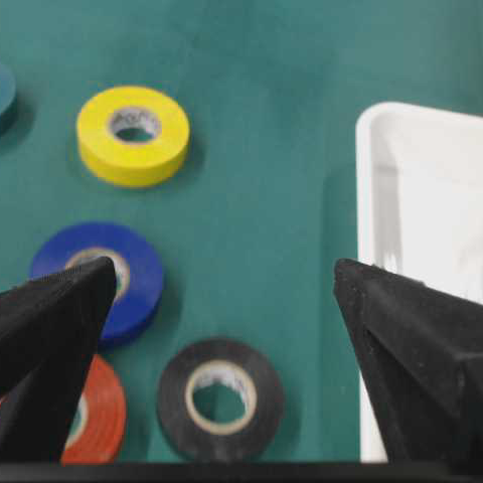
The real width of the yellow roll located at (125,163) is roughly 71 millimetres.
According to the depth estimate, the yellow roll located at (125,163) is 407 millimetres from the camera.
